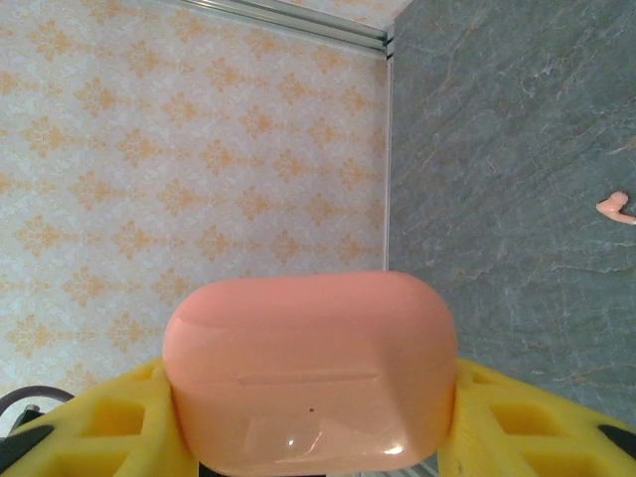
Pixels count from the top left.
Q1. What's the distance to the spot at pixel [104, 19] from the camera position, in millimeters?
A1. 591mm.

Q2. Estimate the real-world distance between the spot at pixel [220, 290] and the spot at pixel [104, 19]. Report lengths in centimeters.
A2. 69.2cm.

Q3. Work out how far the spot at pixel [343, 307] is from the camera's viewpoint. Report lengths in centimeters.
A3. 7.4cm.

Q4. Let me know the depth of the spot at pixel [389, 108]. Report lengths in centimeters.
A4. 70.2cm.

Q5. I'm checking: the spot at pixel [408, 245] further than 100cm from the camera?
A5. No.

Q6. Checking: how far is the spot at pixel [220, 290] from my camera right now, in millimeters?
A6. 79mm.

